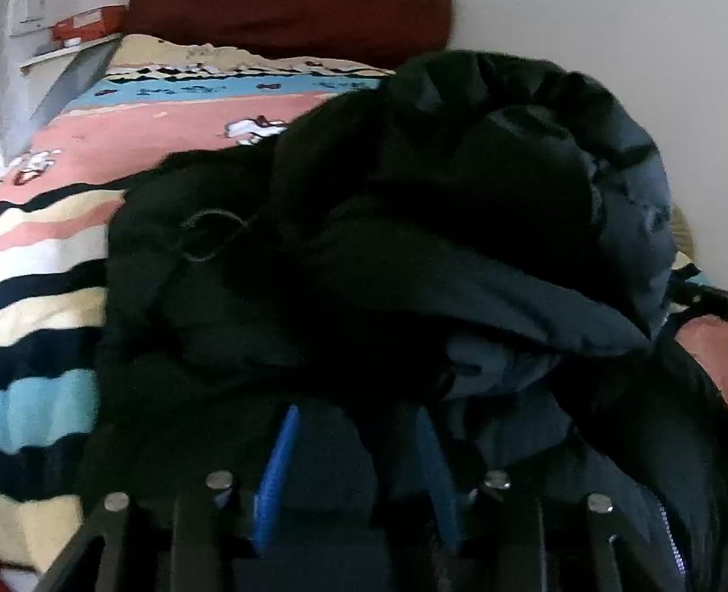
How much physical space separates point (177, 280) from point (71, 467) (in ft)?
0.403

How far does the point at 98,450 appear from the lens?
12.2cm

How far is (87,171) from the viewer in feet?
1.152

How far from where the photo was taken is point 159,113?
1.917 feet

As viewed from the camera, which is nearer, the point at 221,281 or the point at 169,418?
the point at 169,418

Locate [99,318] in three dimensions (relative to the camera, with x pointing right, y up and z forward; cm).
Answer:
(-18.9, -1.3, 20.3)

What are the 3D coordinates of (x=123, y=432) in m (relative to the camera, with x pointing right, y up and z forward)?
(-0.115, -0.063, 0.132)

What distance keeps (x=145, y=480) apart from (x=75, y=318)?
0.521 ft

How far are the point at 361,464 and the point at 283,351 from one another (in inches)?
2.64

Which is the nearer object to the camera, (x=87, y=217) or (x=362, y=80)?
(x=87, y=217)

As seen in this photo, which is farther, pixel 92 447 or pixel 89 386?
pixel 89 386

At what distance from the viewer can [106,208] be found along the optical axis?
292mm

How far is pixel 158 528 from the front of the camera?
0.057 m

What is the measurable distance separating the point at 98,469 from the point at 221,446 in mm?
65

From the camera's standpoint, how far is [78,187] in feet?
1.028

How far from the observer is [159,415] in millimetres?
144

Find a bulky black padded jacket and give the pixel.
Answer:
[422, 229]

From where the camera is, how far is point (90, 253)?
0.813 feet
